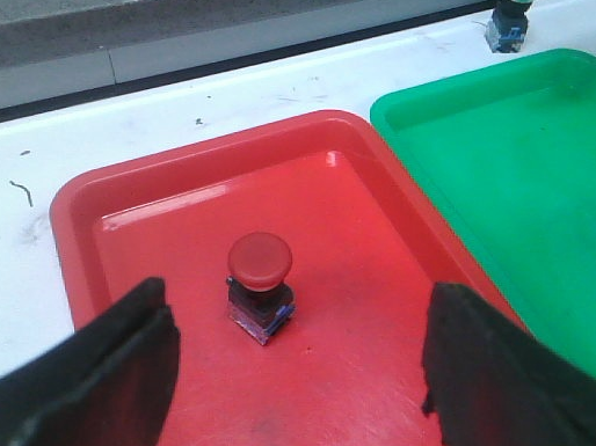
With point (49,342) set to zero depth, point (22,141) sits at 4 inches.
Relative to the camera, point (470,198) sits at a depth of 19 inches.
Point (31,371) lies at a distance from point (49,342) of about 13 inches.
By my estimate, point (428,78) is 23 inches from the camera.
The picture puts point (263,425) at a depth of 14 inches.
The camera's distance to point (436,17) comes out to 25 inches.
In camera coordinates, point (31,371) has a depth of 3 inches.
